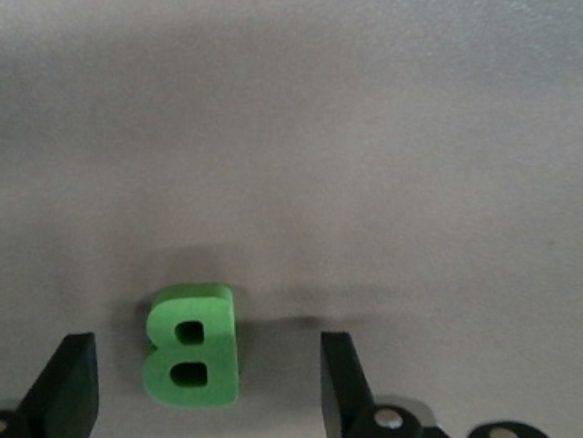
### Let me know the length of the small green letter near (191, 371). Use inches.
1.2

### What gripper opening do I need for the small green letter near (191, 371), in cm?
2.1

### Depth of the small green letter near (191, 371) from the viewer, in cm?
16.3

